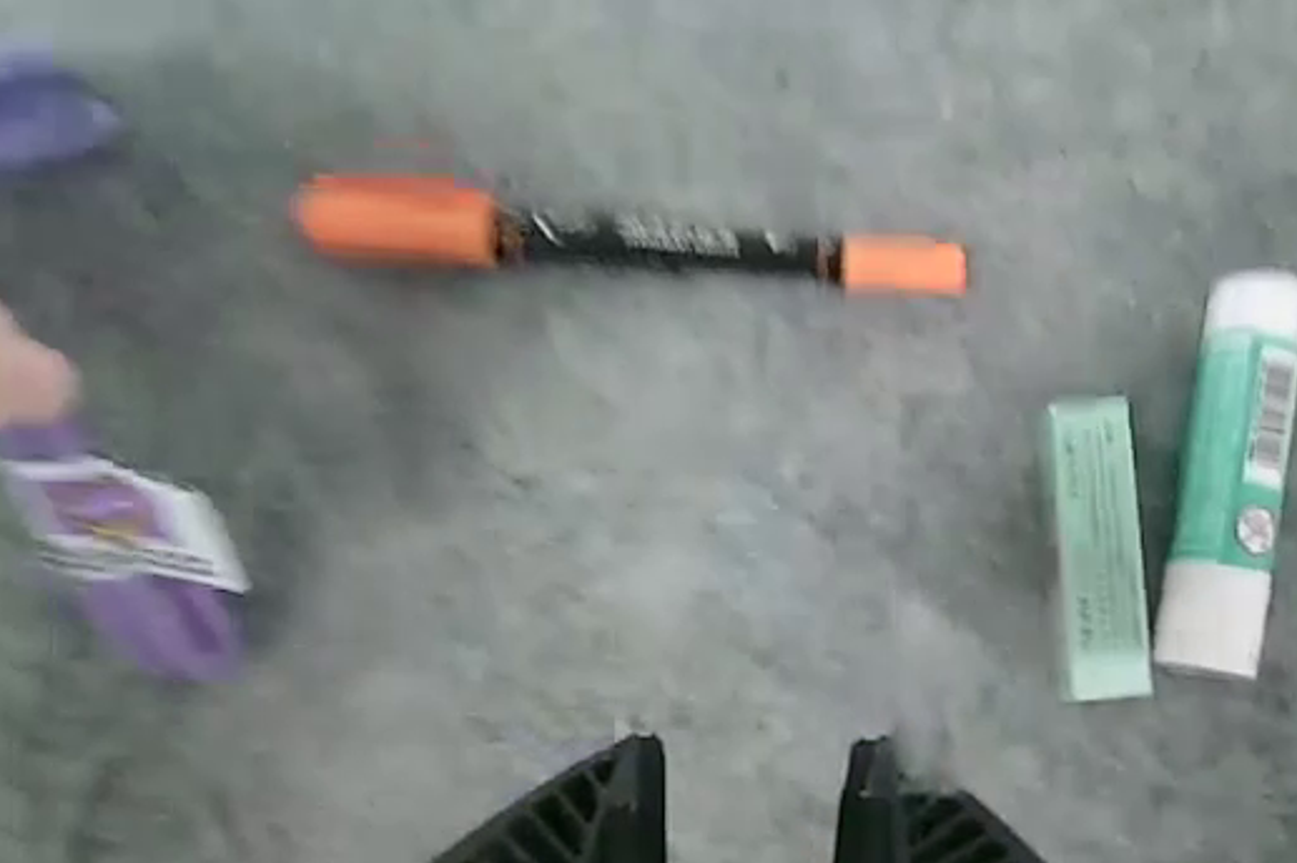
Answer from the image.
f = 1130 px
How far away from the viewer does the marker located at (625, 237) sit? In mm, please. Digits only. 255
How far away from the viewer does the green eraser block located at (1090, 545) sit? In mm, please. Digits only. 237
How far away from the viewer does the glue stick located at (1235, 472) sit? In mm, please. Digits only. 230
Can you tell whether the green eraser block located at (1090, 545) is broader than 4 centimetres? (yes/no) No.
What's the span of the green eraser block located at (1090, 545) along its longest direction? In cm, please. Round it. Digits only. 6
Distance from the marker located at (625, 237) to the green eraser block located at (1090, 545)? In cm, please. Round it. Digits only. 12
